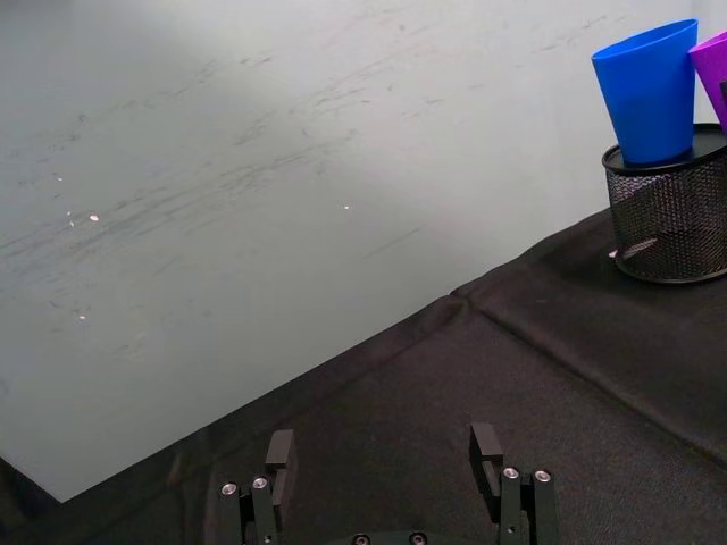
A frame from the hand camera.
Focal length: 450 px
Query: the depth at the point at (686, 144)?
Result: roughly 314 millimetres
Query: Is the gap between the camera and the point at (568, 250) smaller than 1000 millimetres? Write 1 for yes and 0 for no.
Result: 1
Query: Could you estimate how far the point at (326, 32) is from the camera?
Result: roughly 617 millimetres
Query: Calculate the distance from the point at (125, 145) to the point at (88, 304).
Result: roughly 223 millimetres
Query: What is the depth value of the point at (125, 145)?
Result: roughly 573 millimetres
